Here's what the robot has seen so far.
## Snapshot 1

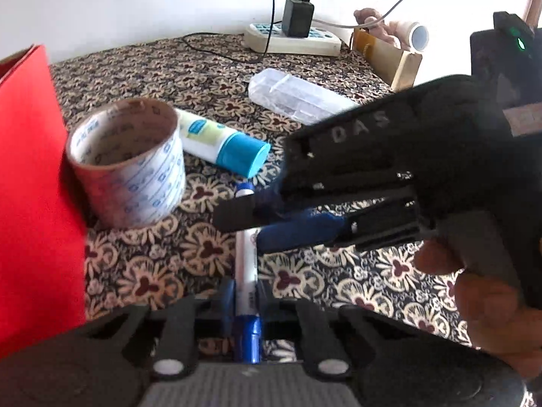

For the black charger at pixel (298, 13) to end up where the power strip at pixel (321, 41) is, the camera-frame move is 4.6 cm right, 1.7 cm down and 5.4 cm forward.
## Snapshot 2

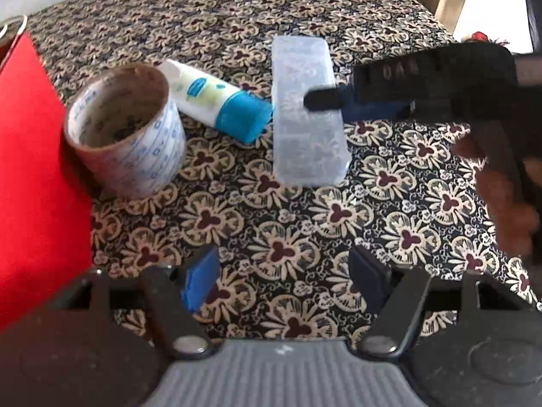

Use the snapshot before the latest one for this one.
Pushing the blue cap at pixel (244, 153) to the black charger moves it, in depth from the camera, farther
